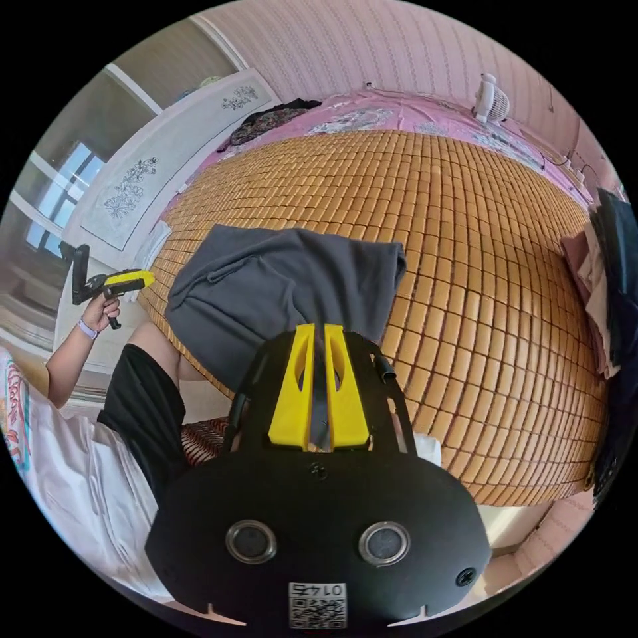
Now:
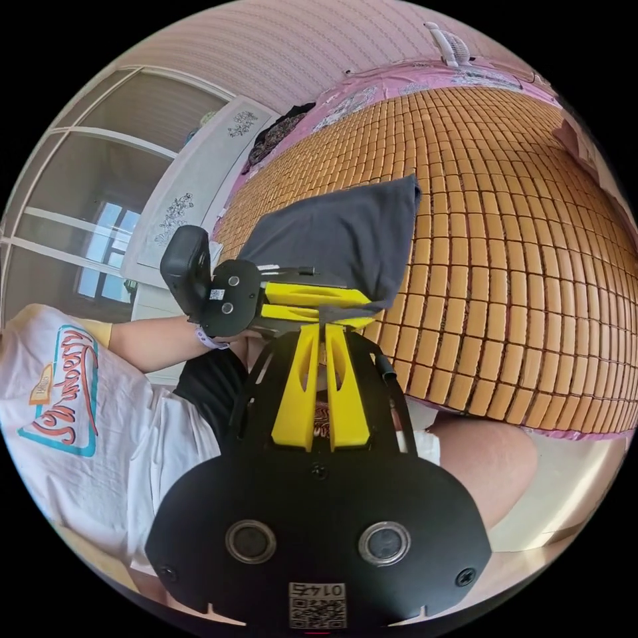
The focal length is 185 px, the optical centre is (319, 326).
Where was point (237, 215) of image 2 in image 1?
[196, 199]
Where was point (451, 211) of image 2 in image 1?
[432, 303]
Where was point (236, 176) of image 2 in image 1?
[210, 151]
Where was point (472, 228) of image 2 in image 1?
[445, 331]
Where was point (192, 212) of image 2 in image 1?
[152, 179]
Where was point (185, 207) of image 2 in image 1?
[147, 172]
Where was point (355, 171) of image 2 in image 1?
[340, 203]
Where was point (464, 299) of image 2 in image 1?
[416, 402]
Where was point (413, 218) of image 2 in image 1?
[390, 298]
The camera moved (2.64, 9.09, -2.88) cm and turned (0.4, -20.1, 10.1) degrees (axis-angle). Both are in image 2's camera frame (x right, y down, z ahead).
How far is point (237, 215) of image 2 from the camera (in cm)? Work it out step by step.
Match in image 1: (196, 199)
Lens distortion: too large to triangulate
Estimated depth ≈ 75.6 cm
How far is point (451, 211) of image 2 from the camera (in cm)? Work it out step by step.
Match in image 1: (432, 303)
Lens distortion: too large to triangulate
Estimated depth ≈ 17.5 cm
